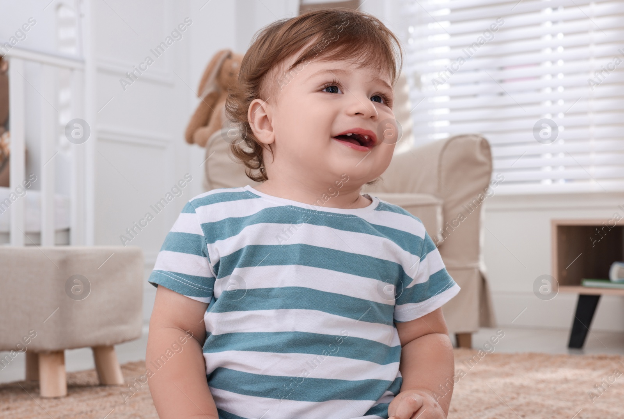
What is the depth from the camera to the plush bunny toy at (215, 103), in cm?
199.1
